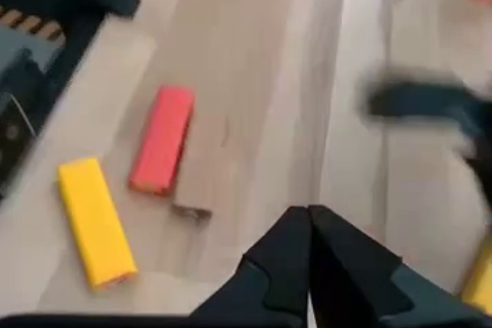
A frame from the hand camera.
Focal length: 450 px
- In this photo, is the gripper on the right or the left side of the red block at (152, 177)?
- right
- hand left of the yellow block at (106, 254)?
- no
- In this photo, would you say the red block at (152, 177) is down or up from the yellow block at (106, 254)?
- up
